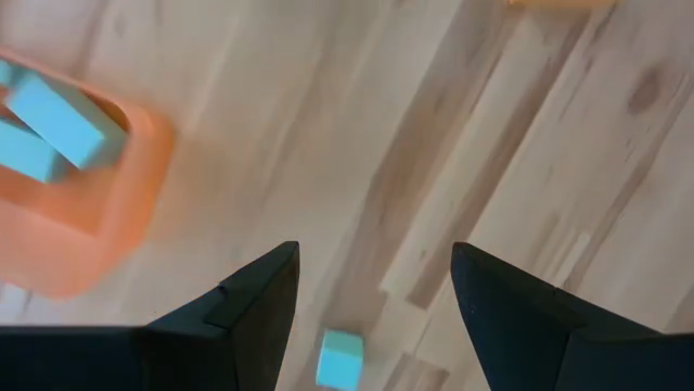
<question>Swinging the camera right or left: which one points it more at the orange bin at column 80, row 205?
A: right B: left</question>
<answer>B</answer>
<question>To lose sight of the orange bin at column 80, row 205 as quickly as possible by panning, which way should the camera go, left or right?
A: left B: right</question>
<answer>B</answer>
